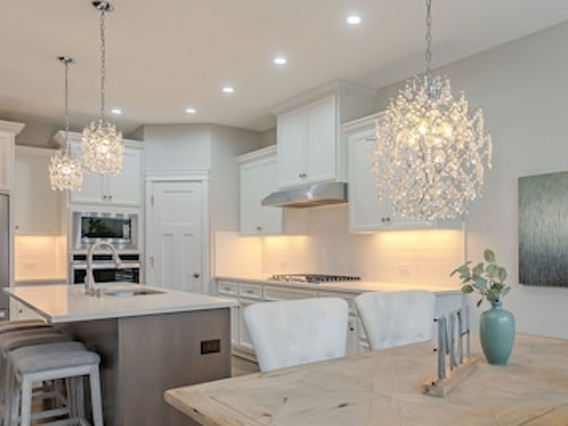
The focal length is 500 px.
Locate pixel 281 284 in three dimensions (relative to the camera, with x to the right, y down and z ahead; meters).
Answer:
(0.00, 0.70, 4.81)

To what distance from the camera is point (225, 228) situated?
247 inches

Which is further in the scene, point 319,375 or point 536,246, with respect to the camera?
point 536,246

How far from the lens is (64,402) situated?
3.81m

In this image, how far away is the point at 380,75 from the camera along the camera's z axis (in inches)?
172

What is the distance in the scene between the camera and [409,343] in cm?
241

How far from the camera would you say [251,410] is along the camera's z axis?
4.58 ft

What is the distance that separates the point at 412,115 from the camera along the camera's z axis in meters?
2.12

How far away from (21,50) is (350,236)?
3113 mm

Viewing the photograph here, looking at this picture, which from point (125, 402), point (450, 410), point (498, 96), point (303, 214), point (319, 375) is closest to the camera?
point (450, 410)

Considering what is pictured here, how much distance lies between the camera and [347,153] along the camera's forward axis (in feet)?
15.0

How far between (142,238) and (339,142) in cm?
287

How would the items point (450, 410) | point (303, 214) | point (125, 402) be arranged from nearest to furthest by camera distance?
point (450, 410)
point (125, 402)
point (303, 214)

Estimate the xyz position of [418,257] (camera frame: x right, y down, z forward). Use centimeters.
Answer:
(119, 39, 418)

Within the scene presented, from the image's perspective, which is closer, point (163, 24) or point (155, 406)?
point (155, 406)

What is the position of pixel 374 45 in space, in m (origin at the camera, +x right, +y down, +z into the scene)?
(0.69, -1.24, 3.72)

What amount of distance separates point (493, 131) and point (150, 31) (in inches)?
101

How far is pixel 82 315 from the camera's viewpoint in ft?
8.76

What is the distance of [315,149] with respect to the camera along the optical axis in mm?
4850

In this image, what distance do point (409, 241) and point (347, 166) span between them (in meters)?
0.90

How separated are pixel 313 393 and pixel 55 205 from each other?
215 inches

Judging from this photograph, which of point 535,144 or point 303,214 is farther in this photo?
point 303,214

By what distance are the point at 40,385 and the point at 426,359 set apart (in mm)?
4153
